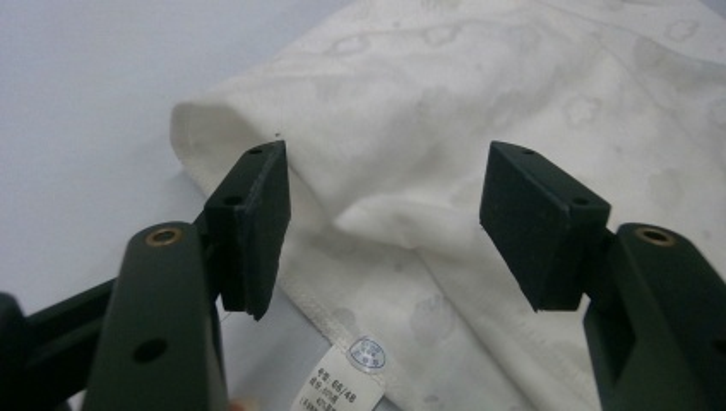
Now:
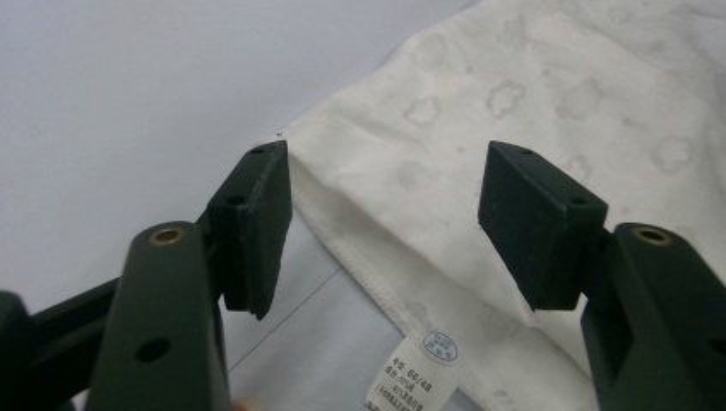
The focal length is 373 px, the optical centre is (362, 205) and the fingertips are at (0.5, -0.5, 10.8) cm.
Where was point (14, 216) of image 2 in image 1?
out of view
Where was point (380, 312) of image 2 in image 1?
[307, 321]
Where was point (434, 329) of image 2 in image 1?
[361, 336]
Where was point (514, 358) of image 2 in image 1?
[446, 361]
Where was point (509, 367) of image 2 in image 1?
[441, 370]
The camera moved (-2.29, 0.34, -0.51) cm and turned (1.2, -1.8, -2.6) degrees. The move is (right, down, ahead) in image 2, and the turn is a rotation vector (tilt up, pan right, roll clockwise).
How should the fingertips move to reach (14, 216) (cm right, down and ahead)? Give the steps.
Match in image 1: out of view, so can't triangulate
Estimated depth ≈ 12.6 cm
Right of the camera = (x − centre x) × depth ÷ focal length = (14 − 362) × 12.6 ÷ 373 = -11.8 cm
Down from the camera = (y − centre y) × depth ÷ focal length = (216 − 205) × 12.6 ÷ 373 = 0.4 cm
From the fingertips = (right, down, depth) − fingertips = (-11.8, 0.4, 12.6) − (0.5, -0.5, 10.8) = (-12.3, 0.9, 1.8) cm
If I closed now, would that point be between the fingertips? no
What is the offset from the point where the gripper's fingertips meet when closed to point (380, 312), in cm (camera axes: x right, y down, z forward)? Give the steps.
Match in image 1: (307, 321)
Lens distortion: small
With the camera's turn undone = (307, 321) rotated by (-1.2, 1.8, 2.6) degrees = (313, 327)
Parallax in x = 313 − 380 = -67 px
Pixels from centre = 313 − 362 = -49 px
Depth = (focal length × move right − pixels from centre × move ahead) ÷ parallax = (373 × (-2.29) − (-49) × (-0.51)) ÷ (-67) = (-854.17 − 24.99) ÷ (-67) = -879.16 ÷ (-67) = 13.1 cm
Right of the camera = (x − centre x) × depth ÷ focal length = (380 − 362) × 13.1 ÷ 373 = 0.6 cm
Down from the camera = (y − centre y) × depth ÷ focal length = (312 − 205) × 13.1 ÷ 373 = 3.8 cm
From the fingertips = (right, down, depth) − fingertips = (0.6, 3.8, 13.1) − (0.5, -0.5, 10.8) = (0.1, 4.3, 2.3) cm
If I closed now, would that point be between the fingertips? no
